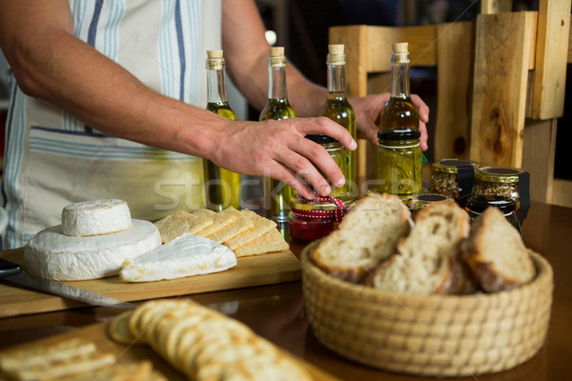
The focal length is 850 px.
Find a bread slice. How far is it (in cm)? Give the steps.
Pixel: (363, 237)
Opposite edges: (324, 271), (402, 203)
Size in the image = √((402 - 324)² + (271 - 203)²) = 103 px
Actual size ≈ 11.3 cm
Distance = focal length × actual size / size in the image = 850 × 11.3 / 103 = 93.3 cm
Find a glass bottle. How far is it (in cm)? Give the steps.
Pixel: (276, 113)
Opposite edges: (276, 47), (276, 222)
Size in the image = 222 - 47 = 175 px
Actual size ≈ 27.0 cm
Distance = focal length × actual size / size in the image = 850 × 27.0 / 175 = 131.1 cm
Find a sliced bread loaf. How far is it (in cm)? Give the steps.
Pixel: (426, 253)
Opposite edges: (395, 291), (463, 210)
Size in the image = √((463 - 395)² + (291 - 210)²) = 106 px
Actual size ≈ 10.6 cm
Distance = focal length × actual size / size in the image = 850 × 10.6 / 106 = 85.0 cm
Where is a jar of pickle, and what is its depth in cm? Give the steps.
Pixel: (399, 163)
Opposite edges: (398, 130), (403, 201)
Size in the image = √((403 - 398)² + (201 - 130)²) = 71 px
Actual size ≈ 10.2 cm
Distance = focal length × actual size / size in the image = 850 × 10.2 / 71 = 122.1 cm
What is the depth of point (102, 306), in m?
0.993
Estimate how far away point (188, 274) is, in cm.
104.6
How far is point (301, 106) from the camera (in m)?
1.646
